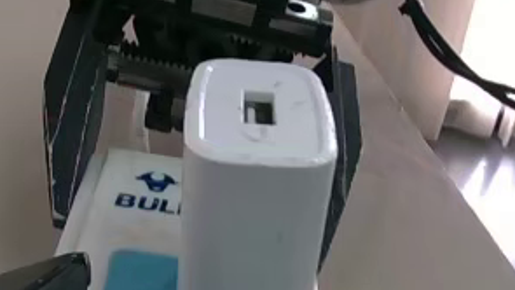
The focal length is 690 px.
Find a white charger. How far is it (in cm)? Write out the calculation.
Pixel: (260, 137)
Opposite edges: (181, 221), (322, 228)
Size in the image = sqrt((322 - 181)^2 + (228 - 221)^2) = 141 px
Actual size ≈ 2.3 cm
Depth = focal length * actual size / size in the image = 690 * 2.3 / 141 = 11.3 cm
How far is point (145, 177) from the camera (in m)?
0.177
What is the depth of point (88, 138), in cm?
18.7
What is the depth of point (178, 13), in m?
0.202
